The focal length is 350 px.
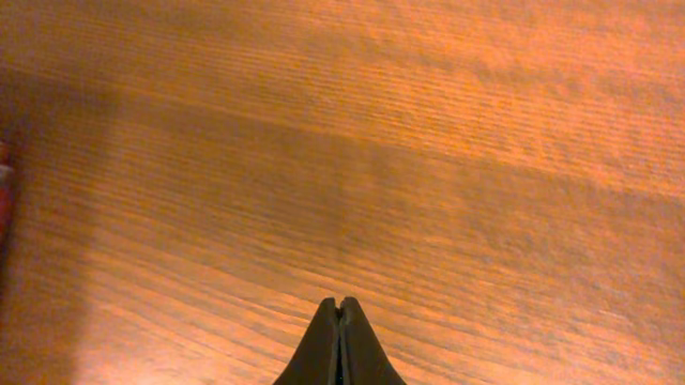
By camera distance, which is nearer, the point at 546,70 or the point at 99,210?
the point at 546,70

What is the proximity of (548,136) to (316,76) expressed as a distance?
0.10 metres

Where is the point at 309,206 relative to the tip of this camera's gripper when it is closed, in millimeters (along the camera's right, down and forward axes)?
(-14, -28, 57)

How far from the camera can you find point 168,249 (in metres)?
0.16

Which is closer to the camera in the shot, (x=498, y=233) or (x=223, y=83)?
(x=498, y=233)

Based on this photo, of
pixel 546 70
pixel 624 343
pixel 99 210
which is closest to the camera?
pixel 624 343

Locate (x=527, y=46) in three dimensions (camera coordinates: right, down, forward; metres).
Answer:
(0.079, -0.063, 0.148)

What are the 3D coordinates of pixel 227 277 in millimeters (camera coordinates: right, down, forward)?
(-51, 37, 153)

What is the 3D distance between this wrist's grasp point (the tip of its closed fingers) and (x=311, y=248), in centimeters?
5.6

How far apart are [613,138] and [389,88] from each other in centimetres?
9.2

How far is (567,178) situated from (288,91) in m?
0.12

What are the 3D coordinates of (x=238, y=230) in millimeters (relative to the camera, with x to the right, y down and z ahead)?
(-47, 17, 156)

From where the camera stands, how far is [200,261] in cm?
15.6

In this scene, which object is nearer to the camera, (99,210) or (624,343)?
(624,343)

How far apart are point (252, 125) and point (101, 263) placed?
98 millimetres

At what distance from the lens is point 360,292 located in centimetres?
14.2

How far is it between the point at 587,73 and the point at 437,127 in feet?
0.21

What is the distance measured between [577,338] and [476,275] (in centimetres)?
4.1

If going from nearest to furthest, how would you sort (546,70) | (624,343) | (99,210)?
1. (624,343)
2. (546,70)
3. (99,210)

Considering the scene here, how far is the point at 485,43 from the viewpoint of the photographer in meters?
0.15

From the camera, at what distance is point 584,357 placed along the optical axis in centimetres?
12.5

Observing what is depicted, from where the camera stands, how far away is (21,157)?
183 millimetres

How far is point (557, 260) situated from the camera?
0.434ft

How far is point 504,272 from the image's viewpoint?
5.30 inches

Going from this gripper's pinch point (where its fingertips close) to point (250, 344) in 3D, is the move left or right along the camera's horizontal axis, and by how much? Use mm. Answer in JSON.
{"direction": "left", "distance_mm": 38}

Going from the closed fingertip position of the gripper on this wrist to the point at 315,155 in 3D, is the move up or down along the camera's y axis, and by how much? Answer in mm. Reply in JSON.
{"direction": "up", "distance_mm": 51}

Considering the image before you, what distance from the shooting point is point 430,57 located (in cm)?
15.5
